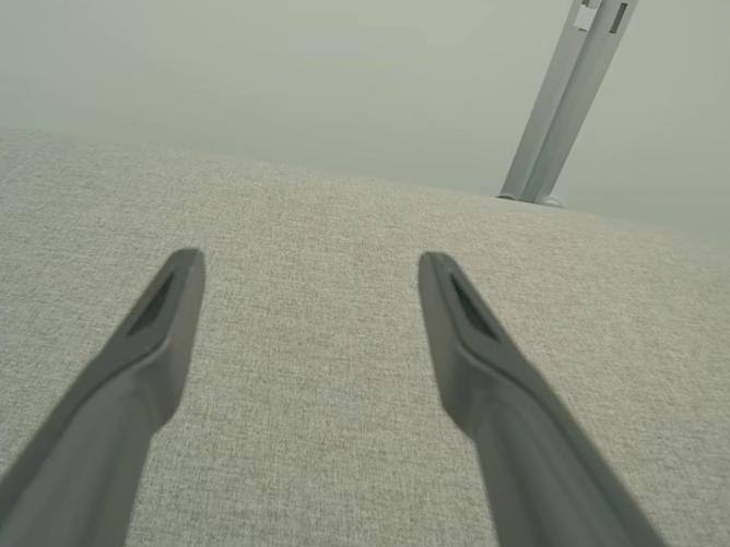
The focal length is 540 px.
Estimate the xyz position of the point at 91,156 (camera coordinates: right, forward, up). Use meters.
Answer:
(-0.209, 0.378, 0.090)

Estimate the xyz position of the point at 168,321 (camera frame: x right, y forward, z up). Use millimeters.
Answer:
(-31, 82, -8)

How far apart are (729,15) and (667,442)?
0.623 meters

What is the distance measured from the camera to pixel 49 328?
0.231 metres

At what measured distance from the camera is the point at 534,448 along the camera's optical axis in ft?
0.232

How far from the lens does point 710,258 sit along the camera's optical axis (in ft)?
1.454

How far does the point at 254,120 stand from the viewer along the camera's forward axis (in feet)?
2.317

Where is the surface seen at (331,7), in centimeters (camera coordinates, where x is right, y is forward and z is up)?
(-3.9, 62.5, 32.6)

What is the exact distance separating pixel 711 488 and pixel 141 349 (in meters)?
0.259

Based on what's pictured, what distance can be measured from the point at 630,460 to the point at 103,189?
1.091 ft

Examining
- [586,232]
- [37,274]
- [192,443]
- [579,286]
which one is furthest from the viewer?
[586,232]

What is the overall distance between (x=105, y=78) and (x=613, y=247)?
2.081 feet

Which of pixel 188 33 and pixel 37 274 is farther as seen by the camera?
pixel 188 33

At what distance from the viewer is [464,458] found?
229mm

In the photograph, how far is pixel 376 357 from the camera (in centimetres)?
26.2

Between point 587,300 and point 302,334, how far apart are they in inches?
7.13

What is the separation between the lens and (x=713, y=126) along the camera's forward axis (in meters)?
0.735

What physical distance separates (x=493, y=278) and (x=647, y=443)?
118 millimetres

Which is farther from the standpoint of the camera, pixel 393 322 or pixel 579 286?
pixel 579 286

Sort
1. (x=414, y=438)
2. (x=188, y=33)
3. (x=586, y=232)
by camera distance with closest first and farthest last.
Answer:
1. (x=414, y=438)
2. (x=586, y=232)
3. (x=188, y=33)

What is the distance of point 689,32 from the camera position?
2.182 feet

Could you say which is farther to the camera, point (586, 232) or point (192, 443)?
point (586, 232)

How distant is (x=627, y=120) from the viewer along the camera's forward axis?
2.395 ft
